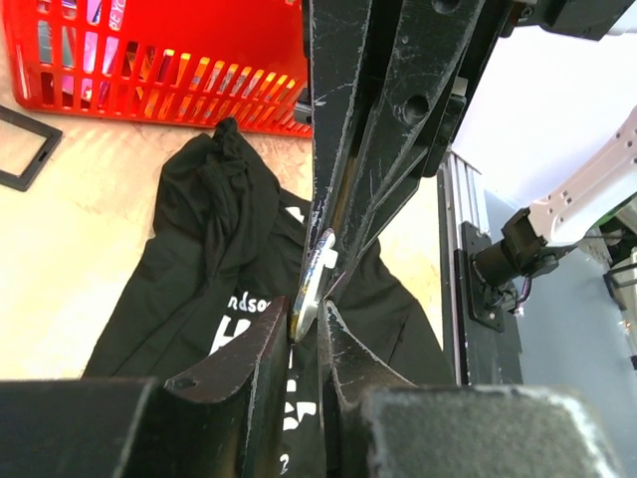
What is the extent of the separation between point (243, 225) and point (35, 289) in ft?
0.56

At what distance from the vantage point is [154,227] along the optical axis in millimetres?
356

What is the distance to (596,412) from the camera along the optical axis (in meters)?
0.63

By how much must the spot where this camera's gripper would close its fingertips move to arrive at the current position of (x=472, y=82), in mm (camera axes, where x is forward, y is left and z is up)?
(7, -68, 89)

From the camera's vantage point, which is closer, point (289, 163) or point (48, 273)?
point (48, 273)

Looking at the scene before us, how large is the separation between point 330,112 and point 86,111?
32.9 centimetres

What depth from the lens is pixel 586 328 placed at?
2.500 feet

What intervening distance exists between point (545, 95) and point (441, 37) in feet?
2.35

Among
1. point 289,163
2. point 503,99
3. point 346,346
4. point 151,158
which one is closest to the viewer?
point 346,346

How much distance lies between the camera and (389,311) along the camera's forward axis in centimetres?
47.1

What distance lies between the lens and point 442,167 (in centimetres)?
79.5

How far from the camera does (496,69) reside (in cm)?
68.0

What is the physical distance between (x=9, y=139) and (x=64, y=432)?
40.1 centimetres

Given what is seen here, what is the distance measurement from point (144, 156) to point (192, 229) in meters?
0.10

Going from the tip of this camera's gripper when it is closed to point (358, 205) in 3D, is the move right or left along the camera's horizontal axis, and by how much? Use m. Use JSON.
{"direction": "right", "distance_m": 0.021}

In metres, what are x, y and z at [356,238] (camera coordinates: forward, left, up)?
(0.148, -0.012, 0.001)

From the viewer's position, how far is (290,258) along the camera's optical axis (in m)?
0.43

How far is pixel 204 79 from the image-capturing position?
37.8cm

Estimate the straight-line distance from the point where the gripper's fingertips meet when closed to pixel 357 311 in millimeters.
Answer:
305

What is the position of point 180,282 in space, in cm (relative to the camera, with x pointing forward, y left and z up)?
(34.0, 12.7, -3.5)

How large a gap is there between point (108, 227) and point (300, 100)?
9.37 inches

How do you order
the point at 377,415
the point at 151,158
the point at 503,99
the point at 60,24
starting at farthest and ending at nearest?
the point at 503,99, the point at 151,158, the point at 60,24, the point at 377,415

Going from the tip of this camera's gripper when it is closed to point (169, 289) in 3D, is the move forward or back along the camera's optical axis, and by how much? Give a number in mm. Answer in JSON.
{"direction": "forward", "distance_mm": 185}

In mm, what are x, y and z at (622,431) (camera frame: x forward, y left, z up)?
(644, -499, -317)

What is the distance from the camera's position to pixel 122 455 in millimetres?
30

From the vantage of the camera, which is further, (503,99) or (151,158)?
(503,99)

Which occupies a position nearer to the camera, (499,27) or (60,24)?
(499,27)
